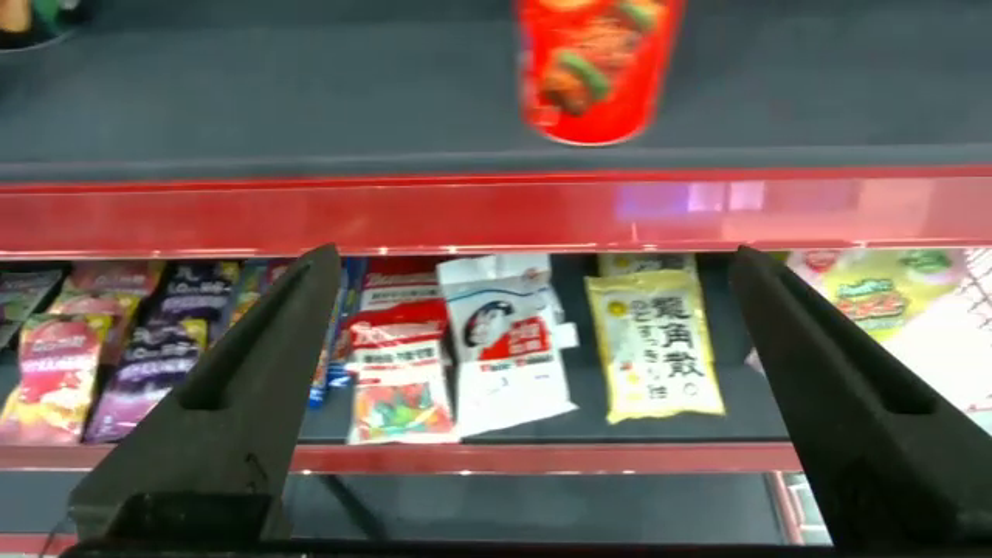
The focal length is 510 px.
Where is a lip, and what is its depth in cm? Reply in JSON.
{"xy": [496, 210], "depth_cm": 24.0}
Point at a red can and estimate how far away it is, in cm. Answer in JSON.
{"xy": [597, 62], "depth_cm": 20.9}
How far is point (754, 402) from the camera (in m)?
0.595
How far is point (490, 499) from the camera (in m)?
0.916
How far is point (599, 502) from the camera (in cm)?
90.3
